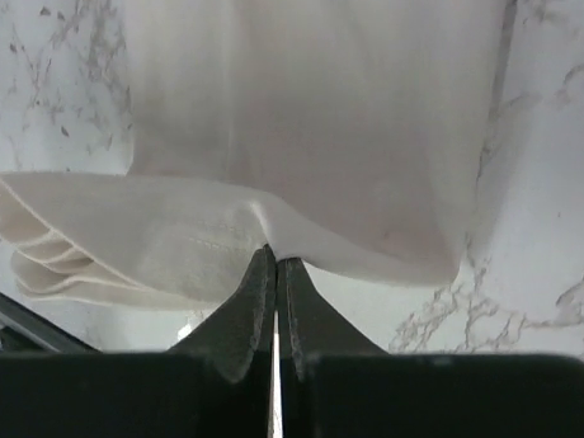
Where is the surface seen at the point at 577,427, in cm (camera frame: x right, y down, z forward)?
(1.8, 1.3, 3.2)

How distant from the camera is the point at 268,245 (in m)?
0.147

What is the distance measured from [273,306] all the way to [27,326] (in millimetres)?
554

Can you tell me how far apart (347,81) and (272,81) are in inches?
1.78

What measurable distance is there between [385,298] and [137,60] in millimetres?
215

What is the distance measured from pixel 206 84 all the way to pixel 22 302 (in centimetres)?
40.2

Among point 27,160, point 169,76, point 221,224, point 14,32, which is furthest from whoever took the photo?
point 27,160

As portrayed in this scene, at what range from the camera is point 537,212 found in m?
0.212

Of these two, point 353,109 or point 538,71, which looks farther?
point 353,109

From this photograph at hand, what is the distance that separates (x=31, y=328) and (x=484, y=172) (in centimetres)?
52.3

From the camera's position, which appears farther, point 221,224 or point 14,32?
point 14,32

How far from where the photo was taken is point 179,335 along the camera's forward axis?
397mm

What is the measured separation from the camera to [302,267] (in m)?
0.128

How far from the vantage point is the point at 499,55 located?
199 millimetres

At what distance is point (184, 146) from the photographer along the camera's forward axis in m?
0.316

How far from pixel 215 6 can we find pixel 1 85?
266 millimetres

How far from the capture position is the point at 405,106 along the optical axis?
22.3cm

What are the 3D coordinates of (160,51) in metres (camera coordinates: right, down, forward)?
(-0.082, -0.105, 0.303)

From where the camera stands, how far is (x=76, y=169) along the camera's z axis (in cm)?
40.1

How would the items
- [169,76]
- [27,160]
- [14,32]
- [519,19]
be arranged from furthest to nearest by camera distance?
[27,160] > [14,32] > [169,76] > [519,19]

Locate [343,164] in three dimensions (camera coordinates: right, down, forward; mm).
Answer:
(26, -28, 251)

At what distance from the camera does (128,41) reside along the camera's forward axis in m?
0.317

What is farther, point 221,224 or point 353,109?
point 353,109
